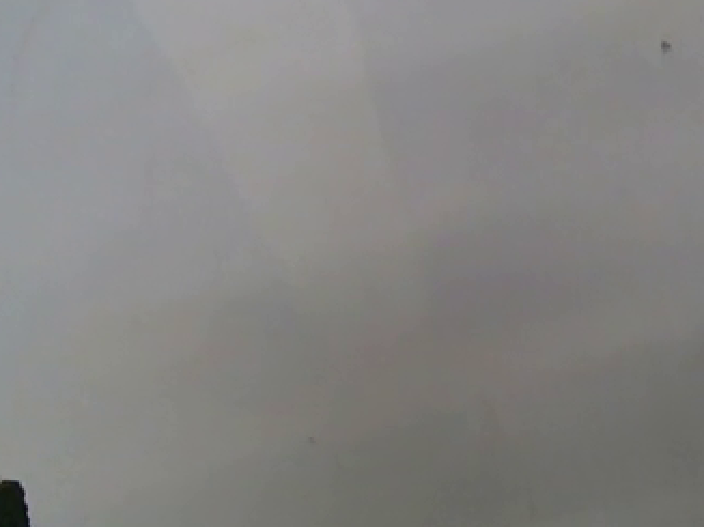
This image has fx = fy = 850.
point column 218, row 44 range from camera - 10.1in
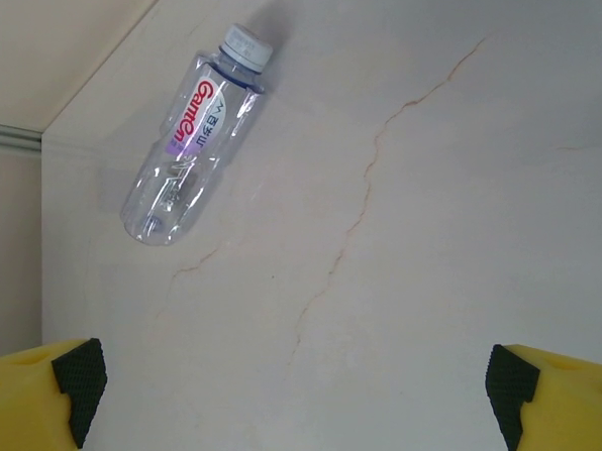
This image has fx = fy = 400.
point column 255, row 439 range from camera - 11.2in
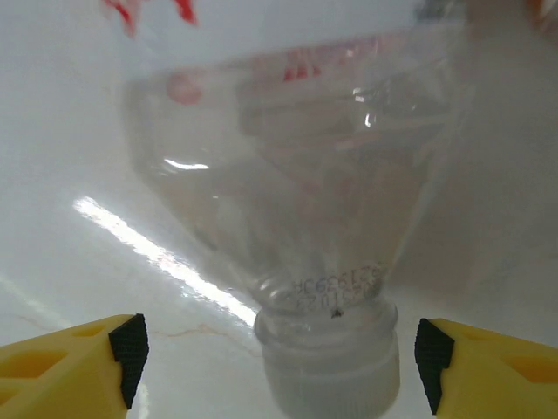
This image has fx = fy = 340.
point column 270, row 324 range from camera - 2.9in
